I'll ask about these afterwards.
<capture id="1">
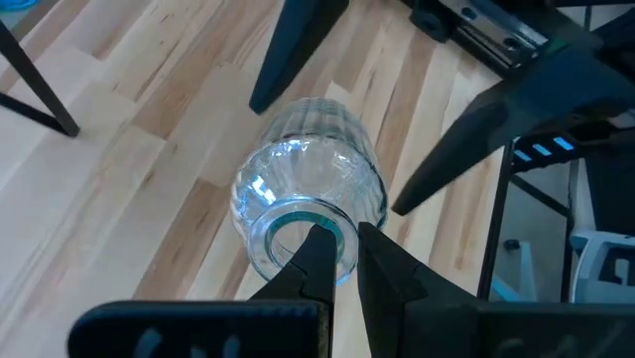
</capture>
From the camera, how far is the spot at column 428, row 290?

Somewhere near 0.063 m.

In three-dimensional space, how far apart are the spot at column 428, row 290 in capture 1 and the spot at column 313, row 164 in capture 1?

Looks like 0.059 m.

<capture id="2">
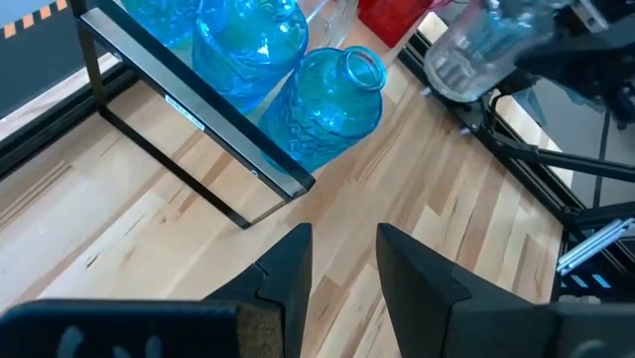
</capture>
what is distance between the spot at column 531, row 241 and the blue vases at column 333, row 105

My estimate is 0.600 m.

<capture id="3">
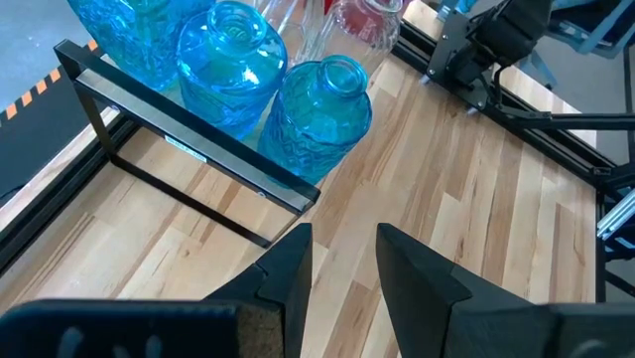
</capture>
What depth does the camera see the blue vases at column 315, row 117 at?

Roughly 0.188 m from the viewpoint.

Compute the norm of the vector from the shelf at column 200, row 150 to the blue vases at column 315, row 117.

About 0.109 m apart.

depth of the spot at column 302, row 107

Around 0.188 m.

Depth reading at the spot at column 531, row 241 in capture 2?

It's 0.608 m away.

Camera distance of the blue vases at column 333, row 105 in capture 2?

It's about 0.185 m away.

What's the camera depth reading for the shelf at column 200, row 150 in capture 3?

That's 0.248 m.

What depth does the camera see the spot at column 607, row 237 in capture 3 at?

The depth is 0.585 m.

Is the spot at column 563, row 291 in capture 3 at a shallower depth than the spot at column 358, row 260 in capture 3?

no

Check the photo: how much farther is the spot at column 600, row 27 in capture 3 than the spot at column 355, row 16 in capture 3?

About 1.335 m further away.

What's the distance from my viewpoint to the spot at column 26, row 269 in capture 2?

It's 0.284 m away.

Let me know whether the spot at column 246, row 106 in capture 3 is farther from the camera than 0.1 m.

yes

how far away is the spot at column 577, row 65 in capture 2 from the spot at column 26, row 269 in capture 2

My estimate is 0.483 m.

